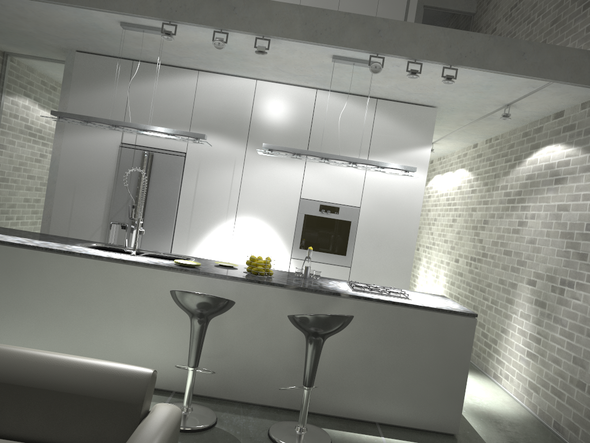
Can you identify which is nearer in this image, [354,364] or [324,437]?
[324,437]

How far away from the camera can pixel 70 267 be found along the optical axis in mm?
3987

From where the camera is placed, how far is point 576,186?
4727 mm

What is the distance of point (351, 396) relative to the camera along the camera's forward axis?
4007 millimetres

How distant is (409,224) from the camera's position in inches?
232

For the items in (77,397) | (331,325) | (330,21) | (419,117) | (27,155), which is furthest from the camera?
(27,155)

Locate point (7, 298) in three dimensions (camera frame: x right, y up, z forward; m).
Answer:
(-2.25, -0.60, 3.99)

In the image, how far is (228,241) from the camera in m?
5.89

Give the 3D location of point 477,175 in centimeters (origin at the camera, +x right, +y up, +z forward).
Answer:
(265, 67, 739)

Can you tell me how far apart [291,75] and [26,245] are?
10.2 ft

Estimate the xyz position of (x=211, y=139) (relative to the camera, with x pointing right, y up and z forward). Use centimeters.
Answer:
(-96, 94, 587)

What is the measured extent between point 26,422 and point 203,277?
1.86 meters

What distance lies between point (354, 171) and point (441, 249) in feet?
11.3

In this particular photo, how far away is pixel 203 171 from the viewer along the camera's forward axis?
19.3 feet

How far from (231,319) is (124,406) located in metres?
1.73

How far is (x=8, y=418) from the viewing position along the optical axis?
2.25 metres

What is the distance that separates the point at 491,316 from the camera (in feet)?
20.2

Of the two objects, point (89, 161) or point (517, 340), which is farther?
point (89, 161)

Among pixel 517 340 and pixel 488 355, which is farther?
pixel 488 355

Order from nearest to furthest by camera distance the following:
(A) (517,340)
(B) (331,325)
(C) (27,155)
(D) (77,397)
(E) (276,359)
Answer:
(D) (77,397)
(B) (331,325)
(E) (276,359)
(A) (517,340)
(C) (27,155)

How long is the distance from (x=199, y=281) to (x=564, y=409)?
3278mm

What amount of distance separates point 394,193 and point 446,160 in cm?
370

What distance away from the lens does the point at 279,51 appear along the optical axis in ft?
15.6
